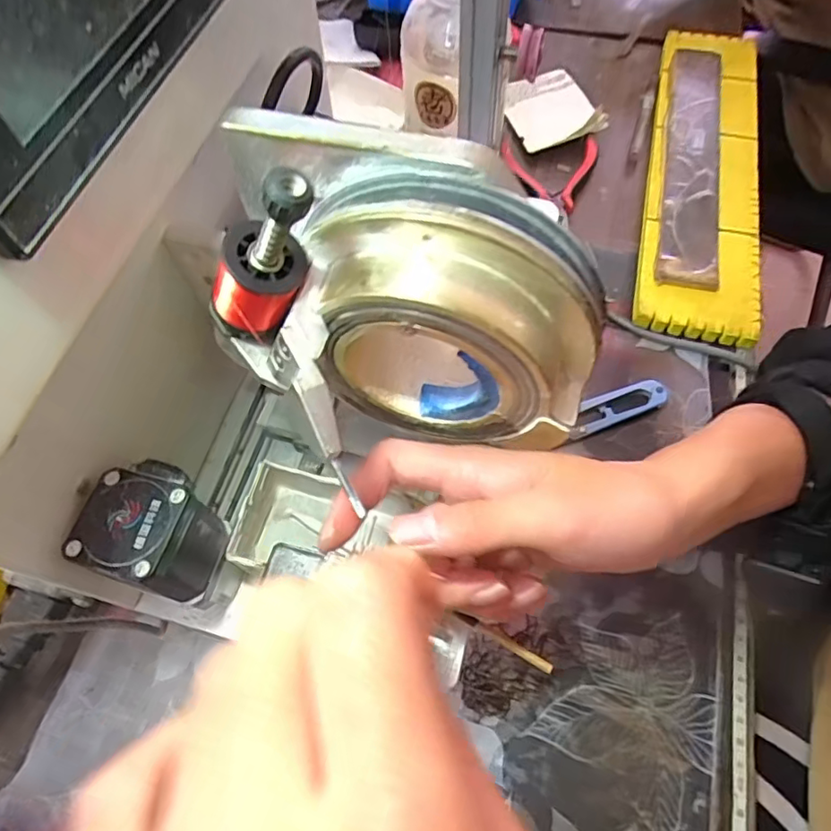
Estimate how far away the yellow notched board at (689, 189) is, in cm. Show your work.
Opposite edges: (726, 37), (694, 341)
Actual span ≈ 24.1 cm
Apparent span = √((726 - 694)² + (341 - 37)²) = 306 px
Focal length ≈ 570 px
Depth = focal length × actual span / apparent span = 570 × 24.1 / 306 = 44.9 cm
